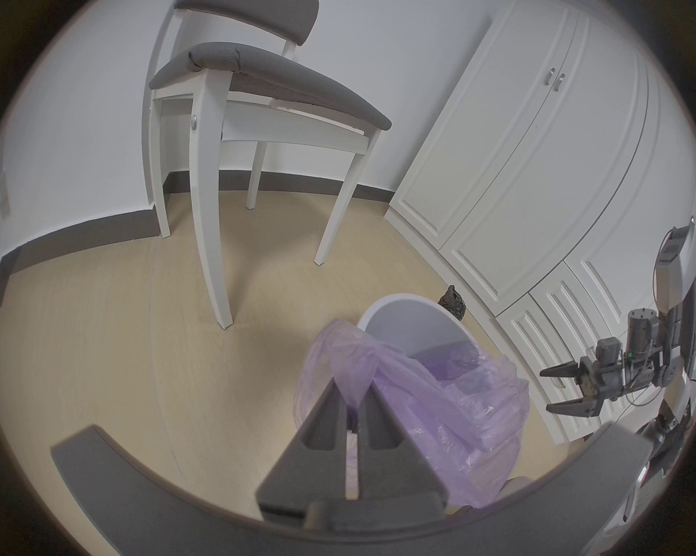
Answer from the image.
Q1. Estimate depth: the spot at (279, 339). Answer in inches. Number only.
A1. 15.2

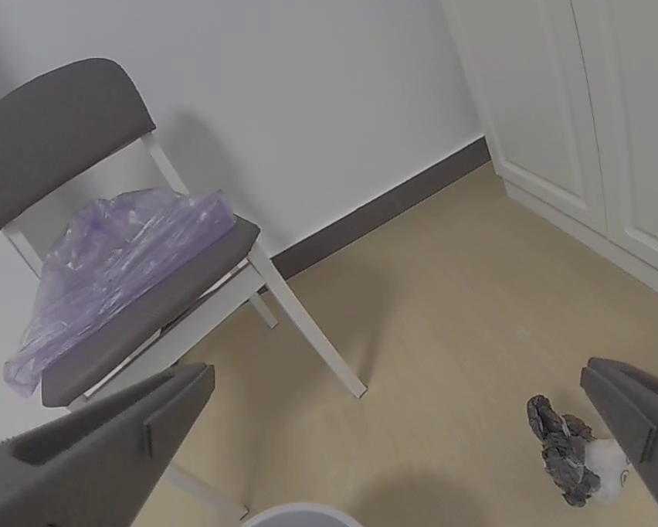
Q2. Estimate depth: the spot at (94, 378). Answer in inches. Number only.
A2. 19.5

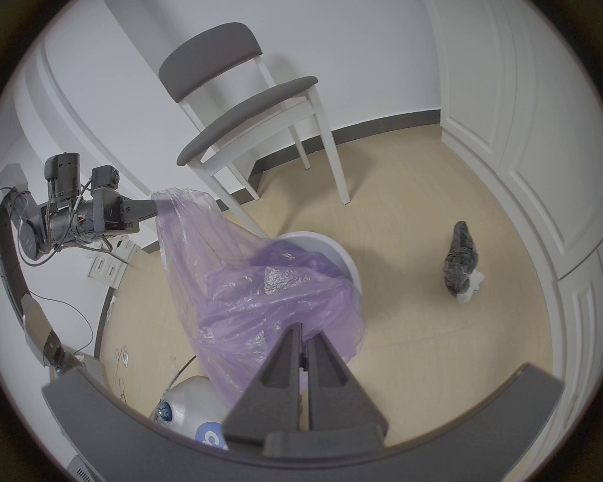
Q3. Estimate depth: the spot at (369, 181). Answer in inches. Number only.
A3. 24.6

